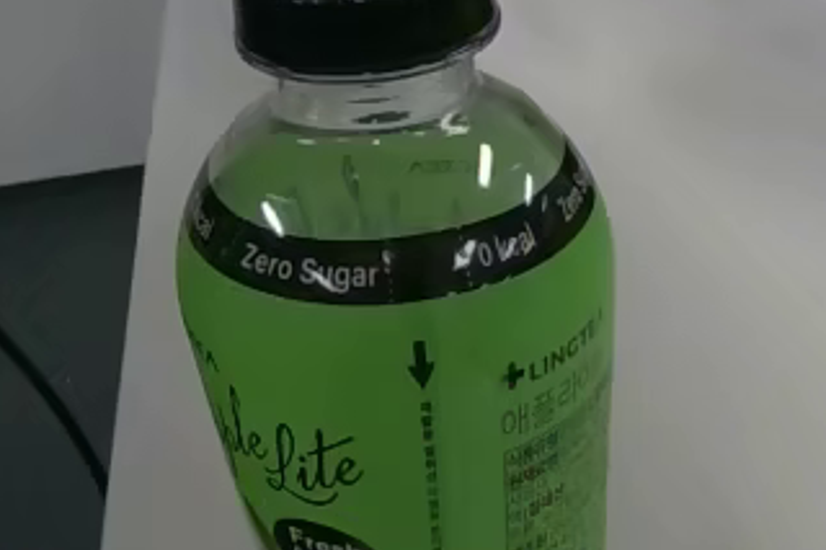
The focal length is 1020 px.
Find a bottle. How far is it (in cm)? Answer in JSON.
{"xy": [401, 321], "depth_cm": 12.1}
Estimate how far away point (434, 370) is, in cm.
12.4
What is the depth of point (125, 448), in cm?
33.1
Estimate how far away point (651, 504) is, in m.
0.31
